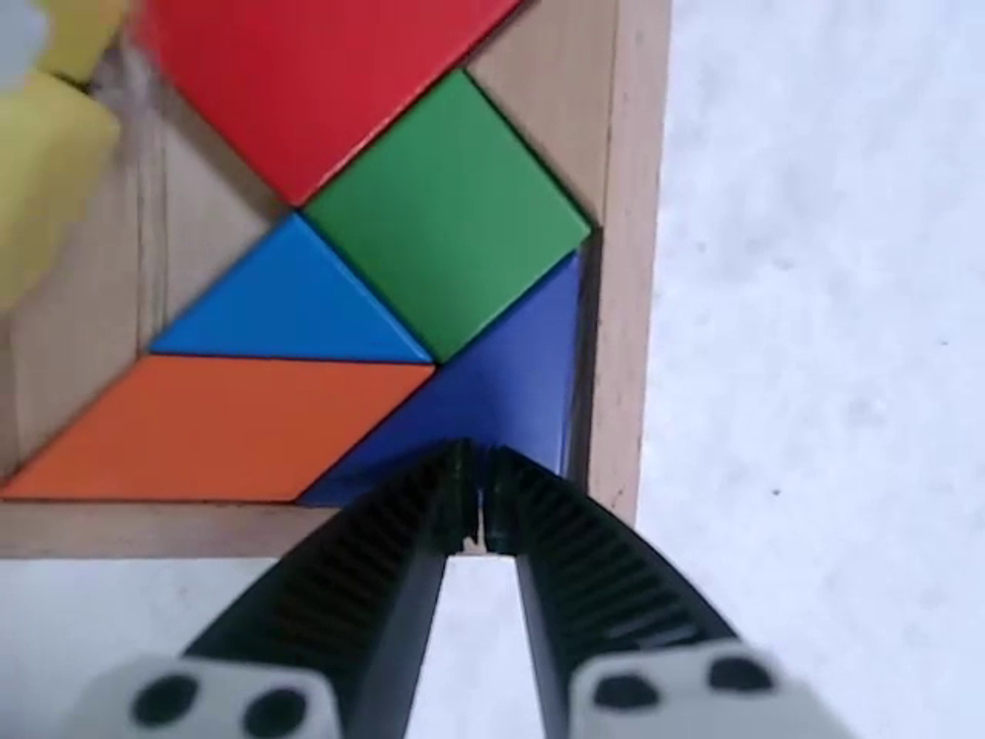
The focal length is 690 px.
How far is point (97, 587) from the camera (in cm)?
12.7
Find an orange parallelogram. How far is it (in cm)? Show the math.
Pixel: (190, 427)
Edges: (215, 499), (217, 359)
Size in the image = √((217 - 215)² + (499 - 359)²) = 140 px
Actual size ≈ 2.5 cm
Distance = focal length × actual size / size in the image = 690 × 2.5 / 140 = 12.3 cm
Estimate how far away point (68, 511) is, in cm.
11.8
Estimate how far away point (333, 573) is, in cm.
9.4
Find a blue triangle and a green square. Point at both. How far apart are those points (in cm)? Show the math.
Blue triangle: pixel (288, 300), depth ≈ 11.5 cm
Green square: pixel (447, 214), depth ≈ 11.5 cm
Difference across the image ≈ 3.0 cm
Depth difference = 11.5 - 11.5 = 0.0 cm
Straight-line distance = √(difference across the image² + depth difference²) = √(3.0² + 0.0²) = 3.0 cm
